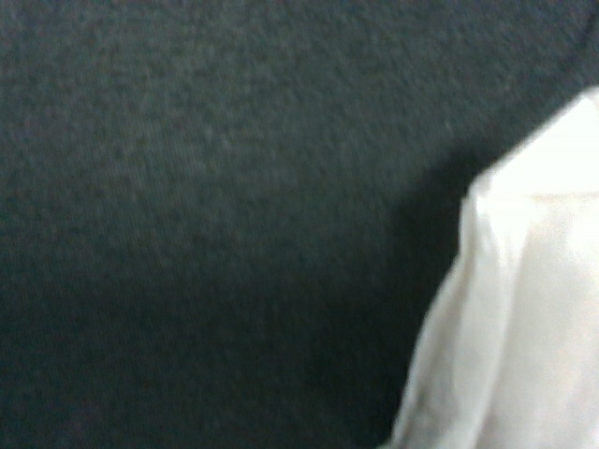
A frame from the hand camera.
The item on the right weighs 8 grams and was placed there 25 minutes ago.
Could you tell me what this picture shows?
It is a blurry close-up of a dark, fabric-like surface with a white, creased object coming in from the right edge.
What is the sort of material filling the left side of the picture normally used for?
Covering surfaces or making clothes
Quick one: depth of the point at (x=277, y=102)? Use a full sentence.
Judging by eye, the point at (x=277, y=102) is 8.4 cm from the camera.
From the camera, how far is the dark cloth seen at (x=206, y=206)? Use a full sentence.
Looking through the camera, the dark cloth seen at (x=206, y=206) is about 8.4 cm away.
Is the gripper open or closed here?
I can't tell, because no gripper fingers are visible in the photo.
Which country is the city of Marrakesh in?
Marrakesh is in Morocco.
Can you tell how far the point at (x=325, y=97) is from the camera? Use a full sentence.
The camera sees the point at (x=325, y=97) at a depth of 8.4 cm.
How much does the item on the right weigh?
It weighs 8 grams.
